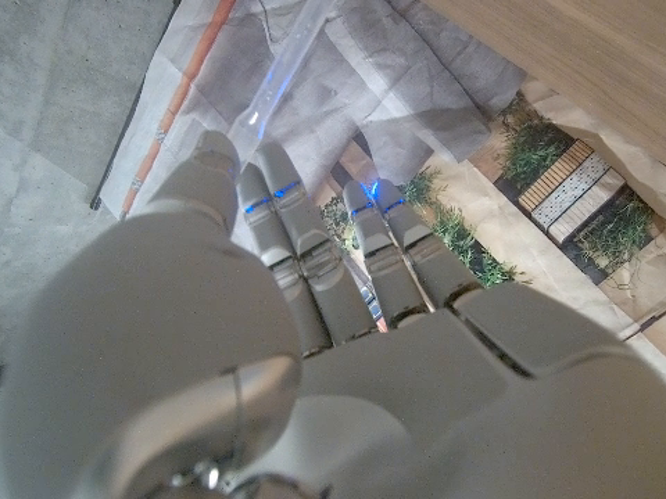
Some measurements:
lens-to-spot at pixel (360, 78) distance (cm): 60.3
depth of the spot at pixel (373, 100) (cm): 60.8
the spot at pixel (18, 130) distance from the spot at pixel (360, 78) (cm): 80.1
